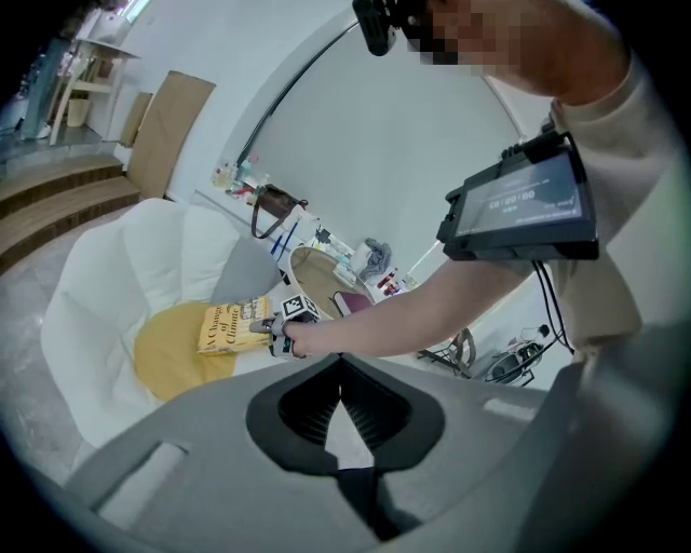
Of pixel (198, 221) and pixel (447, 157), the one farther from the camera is pixel (447, 157).
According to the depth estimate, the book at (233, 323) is 43.4 cm from the camera.
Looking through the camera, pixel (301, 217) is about 103.6 cm away.
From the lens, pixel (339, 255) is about 131.0 cm away.
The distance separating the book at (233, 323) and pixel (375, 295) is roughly 113.1 cm.
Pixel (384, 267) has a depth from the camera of 124.6 cm.
